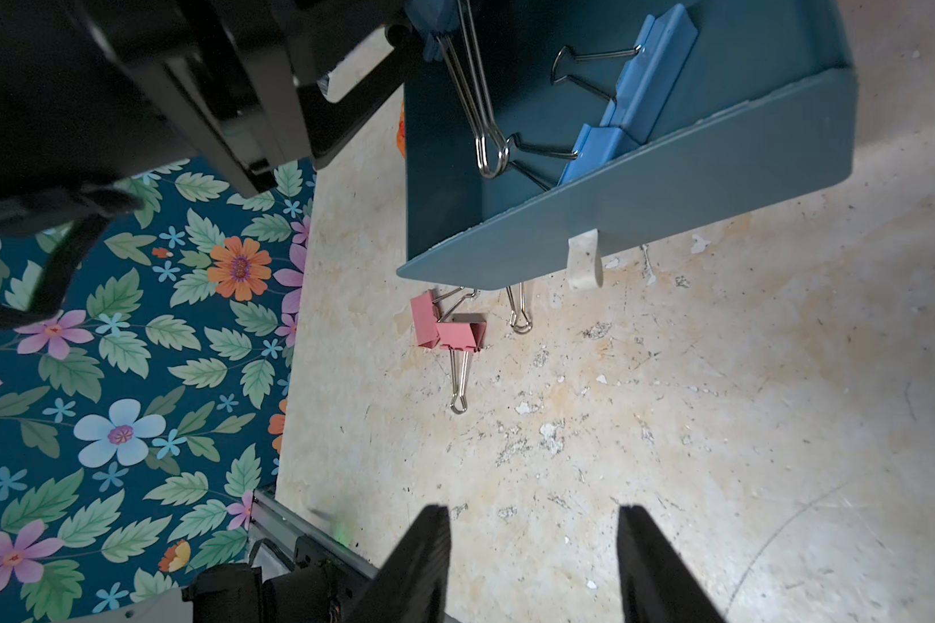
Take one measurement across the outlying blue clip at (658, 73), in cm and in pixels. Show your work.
Physical span: about 2.2 cm
Edges: (630, 60), (675, 81)
Span in the image = sqrt((675 - 630)^2 + (81 - 60)^2) = 50 px
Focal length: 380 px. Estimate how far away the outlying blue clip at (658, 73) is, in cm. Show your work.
Distance = focal length * physical span / span in the image = 380 * 2.2 / 50 = 16.7 cm
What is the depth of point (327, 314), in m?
0.577
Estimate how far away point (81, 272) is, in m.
0.558
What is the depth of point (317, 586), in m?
0.417
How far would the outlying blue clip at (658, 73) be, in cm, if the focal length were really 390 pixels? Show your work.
Distance = focal length * physical span / span in the image = 390 * 2.2 / 50 = 17.2 cm
